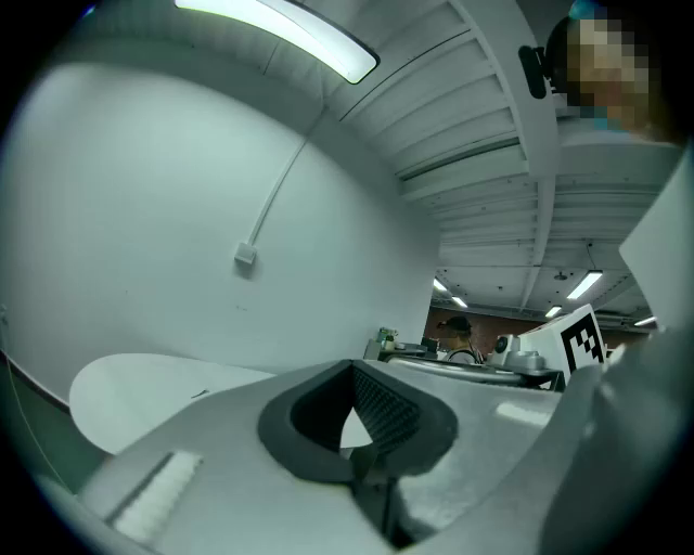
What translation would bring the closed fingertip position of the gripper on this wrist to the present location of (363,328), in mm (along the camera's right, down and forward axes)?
(100, 322, 1093)

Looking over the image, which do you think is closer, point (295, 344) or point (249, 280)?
point (249, 280)

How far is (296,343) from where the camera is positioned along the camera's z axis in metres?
0.893

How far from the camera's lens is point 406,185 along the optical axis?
137.8cm

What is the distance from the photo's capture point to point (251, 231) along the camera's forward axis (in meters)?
0.719

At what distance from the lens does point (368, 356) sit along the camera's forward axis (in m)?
1.186

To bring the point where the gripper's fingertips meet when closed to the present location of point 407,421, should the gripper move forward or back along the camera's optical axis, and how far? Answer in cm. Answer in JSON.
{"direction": "back", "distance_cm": 5.2}

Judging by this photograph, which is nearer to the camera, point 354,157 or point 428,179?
point 354,157

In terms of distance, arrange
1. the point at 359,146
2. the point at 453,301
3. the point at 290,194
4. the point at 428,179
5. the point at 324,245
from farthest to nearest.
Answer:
the point at 453,301
the point at 428,179
the point at 359,146
the point at 324,245
the point at 290,194

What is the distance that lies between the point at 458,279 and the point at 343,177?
327.1cm

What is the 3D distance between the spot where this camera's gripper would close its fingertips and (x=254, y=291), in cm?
80.1

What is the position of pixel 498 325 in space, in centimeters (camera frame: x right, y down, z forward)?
(418.7, 130.4, 356.9)

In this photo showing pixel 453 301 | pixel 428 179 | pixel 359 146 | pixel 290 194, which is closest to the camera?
pixel 290 194

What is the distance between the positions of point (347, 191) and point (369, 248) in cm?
43.7

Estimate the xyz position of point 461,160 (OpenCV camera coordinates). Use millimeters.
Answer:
(919, -977, 1010)

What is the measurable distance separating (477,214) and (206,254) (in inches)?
89.67

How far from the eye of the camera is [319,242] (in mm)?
948

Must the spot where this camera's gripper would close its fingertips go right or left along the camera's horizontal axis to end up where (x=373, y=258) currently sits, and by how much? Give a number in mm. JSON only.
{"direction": "right", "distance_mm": 175}

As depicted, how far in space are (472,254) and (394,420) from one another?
9.284 feet

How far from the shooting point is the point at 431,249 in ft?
5.759

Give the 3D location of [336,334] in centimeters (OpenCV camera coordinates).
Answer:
(-8.6, 36.9, 106.0)

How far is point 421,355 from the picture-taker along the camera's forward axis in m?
1.521

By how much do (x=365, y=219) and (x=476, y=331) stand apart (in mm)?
4945

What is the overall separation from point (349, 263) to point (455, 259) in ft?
7.401

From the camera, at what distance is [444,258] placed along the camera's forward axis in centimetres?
255.3

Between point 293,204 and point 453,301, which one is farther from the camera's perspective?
point 453,301

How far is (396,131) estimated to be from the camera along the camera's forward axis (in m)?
0.964
